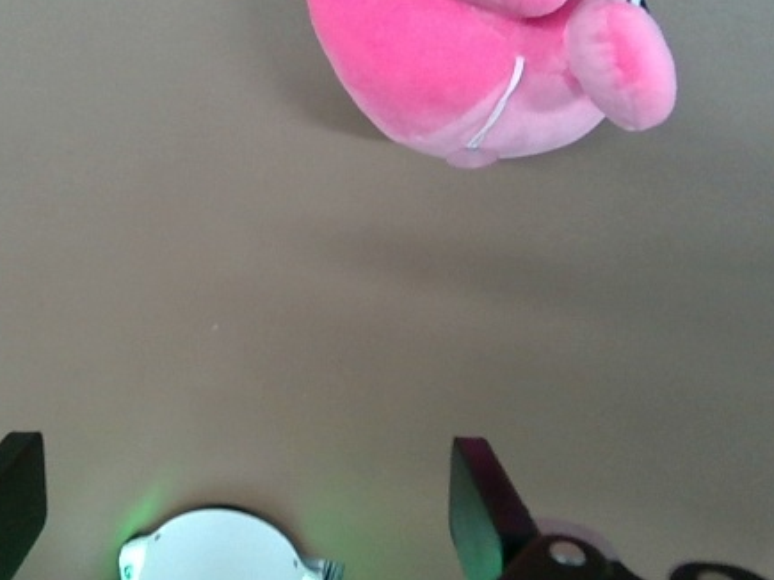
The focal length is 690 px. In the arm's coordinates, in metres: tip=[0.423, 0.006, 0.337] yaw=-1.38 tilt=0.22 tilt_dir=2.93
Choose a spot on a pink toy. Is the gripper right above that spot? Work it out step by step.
Pink toy: at (483, 24)
Spot straight below the gripper: (318, 171)
Error right in the image ≈ 0.081 m
Error up in the image ≈ 0.101 m
Image right, in the arm's axes = (cos(yaw), sin(yaw)) = (cos(-1.38), sin(-1.38)) = (0.190, -0.982)
Image up, in the arm's axes = (-sin(yaw), cos(yaw)) = (0.982, 0.190)
Move = error right × image right + error up × image up = 0.081 × (0.190, -0.982) + 0.101 × (0.982, 0.190) = (0.115, -0.060) m
Goal = tip + move = (0.423, 0.006) + (0.115, -0.060) = (0.538, -0.054) m
Distance to move = √(0.115² + (-0.060)²) = 0.130 m
Lined up (within 0.02 m)? 0.130 ≥ 0.02, so no
